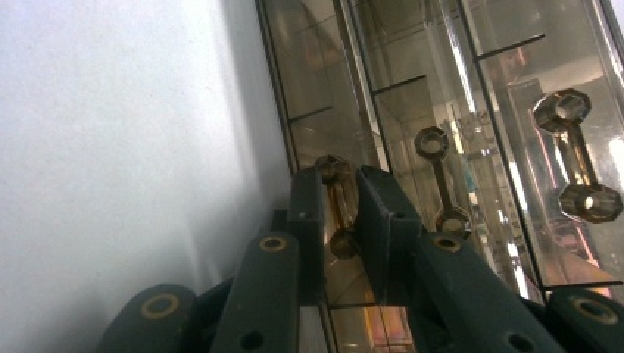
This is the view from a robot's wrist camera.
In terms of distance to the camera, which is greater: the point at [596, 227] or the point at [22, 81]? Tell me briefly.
Farther: the point at [596, 227]

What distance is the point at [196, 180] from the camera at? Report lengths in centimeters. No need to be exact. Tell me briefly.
It's about 8 centimeters away.

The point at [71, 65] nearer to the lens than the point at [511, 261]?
yes

